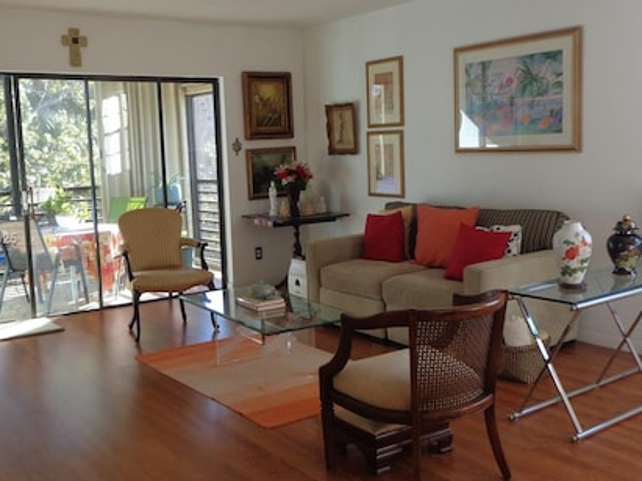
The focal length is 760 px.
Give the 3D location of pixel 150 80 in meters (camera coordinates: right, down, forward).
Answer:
(-1.45, -1.36, 6.50)

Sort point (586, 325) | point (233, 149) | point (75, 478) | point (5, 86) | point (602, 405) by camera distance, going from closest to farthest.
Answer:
1. point (75, 478)
2. point (602, 405)
3. point (586, 325)
4. point (5, 86)
5. point (233, 149)

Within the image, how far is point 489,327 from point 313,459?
3.23 ft

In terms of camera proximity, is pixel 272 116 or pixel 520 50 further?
pixel 272 116

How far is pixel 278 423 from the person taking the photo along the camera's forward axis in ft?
12.2

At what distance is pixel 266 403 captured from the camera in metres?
4.00

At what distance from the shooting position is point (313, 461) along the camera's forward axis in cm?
328

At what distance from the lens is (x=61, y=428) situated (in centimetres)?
374

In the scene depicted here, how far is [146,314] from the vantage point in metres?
6.19

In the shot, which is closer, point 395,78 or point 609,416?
point 609,416

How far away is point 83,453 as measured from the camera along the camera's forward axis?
3431mm

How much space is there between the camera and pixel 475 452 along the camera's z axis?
332cm

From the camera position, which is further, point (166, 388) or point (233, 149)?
point (233, 149)

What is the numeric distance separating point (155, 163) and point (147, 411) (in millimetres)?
3145

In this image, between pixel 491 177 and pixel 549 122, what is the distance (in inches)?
24.3

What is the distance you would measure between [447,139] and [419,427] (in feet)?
11.0

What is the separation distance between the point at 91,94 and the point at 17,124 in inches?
25.0

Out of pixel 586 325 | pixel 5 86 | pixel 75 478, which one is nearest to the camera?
pixel 75 478

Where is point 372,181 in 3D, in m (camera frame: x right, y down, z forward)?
(0.44, -0.50, 6.56)

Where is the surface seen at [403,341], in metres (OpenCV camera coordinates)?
(0.53, 0.64, 4.90)

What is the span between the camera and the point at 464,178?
5657 mm

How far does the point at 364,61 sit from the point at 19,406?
3.91m

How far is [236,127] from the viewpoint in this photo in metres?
6.91
